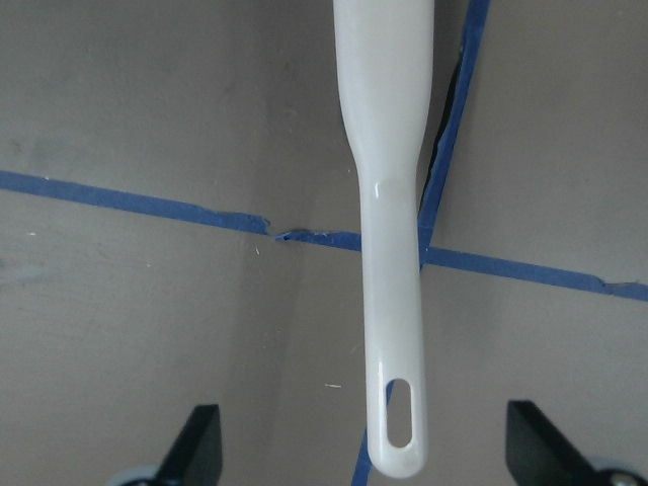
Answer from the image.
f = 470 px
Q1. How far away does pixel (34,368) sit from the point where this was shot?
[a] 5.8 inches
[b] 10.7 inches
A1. [b]

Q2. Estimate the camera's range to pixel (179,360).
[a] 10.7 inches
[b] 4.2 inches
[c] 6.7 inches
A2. [a]

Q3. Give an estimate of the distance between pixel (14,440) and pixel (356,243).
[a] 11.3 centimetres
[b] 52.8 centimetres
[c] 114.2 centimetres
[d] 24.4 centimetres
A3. [d]

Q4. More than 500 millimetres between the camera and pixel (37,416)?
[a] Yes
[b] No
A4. [b]

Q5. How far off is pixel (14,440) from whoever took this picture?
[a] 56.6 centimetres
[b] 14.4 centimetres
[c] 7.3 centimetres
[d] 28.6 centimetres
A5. [d]

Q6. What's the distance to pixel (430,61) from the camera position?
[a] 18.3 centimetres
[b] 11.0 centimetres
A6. [a]

